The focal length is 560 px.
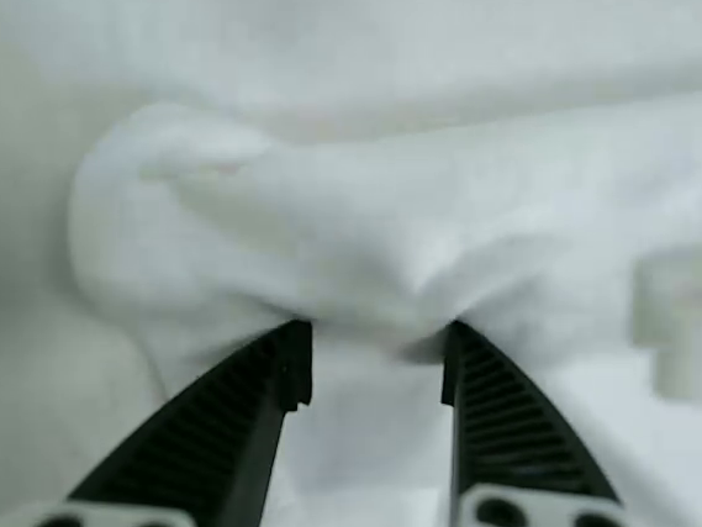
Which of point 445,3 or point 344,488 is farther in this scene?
point 344,488

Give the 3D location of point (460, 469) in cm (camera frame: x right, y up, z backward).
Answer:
(1.7, -3.1, -8.6)

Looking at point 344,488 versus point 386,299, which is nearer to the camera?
point 386,299

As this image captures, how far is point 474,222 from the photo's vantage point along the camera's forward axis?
0.409 feet

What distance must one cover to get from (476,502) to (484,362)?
0.04 metres

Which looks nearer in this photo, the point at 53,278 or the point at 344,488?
the point at 53,278

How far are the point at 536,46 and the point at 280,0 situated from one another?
0.05 meters

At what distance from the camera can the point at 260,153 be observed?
0.12 metres

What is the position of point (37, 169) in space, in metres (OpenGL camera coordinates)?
(-0.067, 0.020, -0.117)

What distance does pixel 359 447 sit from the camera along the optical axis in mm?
155

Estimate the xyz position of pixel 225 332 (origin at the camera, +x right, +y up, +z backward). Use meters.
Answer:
(-0.031, -0.017, -0.137)

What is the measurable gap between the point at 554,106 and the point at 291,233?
6.2 centimetres

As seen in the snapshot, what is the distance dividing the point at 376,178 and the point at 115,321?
72mm

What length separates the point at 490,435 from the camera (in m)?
0.09

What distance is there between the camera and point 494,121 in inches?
4.63

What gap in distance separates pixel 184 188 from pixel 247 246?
0.02 metres

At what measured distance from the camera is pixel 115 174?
0.12 metres

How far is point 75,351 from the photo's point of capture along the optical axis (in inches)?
5.36

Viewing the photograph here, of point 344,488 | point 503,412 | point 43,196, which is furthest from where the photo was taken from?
point 344,488

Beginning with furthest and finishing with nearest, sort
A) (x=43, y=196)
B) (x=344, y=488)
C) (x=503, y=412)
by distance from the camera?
(x=344, y=488) > (x=43, y=196) > (x=503, y=412)

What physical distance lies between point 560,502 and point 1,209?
0.398ft

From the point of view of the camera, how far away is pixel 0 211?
0.393 feet

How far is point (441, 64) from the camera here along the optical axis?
0.11 meters
